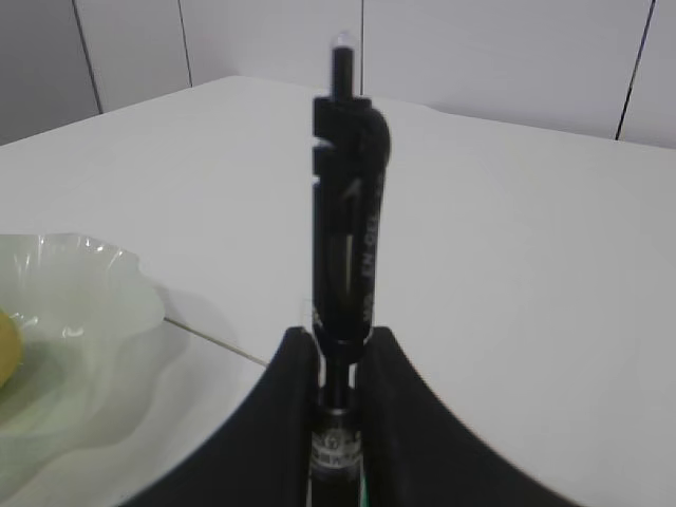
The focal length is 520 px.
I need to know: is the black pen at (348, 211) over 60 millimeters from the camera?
Yes.
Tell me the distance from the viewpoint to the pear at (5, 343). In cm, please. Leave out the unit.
30.0
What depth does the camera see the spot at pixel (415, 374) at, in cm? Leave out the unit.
9.4
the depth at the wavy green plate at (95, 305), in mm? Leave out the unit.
352
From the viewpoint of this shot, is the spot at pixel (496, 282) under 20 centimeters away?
No.
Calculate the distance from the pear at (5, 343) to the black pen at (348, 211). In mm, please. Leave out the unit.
285
